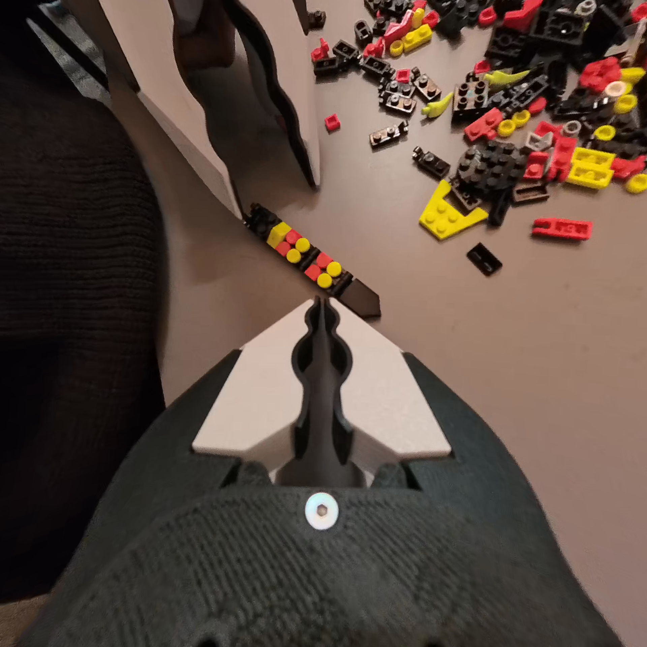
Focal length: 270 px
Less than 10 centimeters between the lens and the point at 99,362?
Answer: no
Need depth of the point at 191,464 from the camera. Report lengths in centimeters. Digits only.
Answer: 6.1
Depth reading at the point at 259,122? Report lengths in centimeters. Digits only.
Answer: 18.5
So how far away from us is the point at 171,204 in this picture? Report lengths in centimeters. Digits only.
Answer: 19.4
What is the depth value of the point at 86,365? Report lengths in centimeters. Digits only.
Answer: 15.3
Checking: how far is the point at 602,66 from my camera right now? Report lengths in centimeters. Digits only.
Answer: 13.5
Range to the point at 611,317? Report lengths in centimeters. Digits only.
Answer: 12.4
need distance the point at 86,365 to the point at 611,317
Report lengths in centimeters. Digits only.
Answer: 26.8
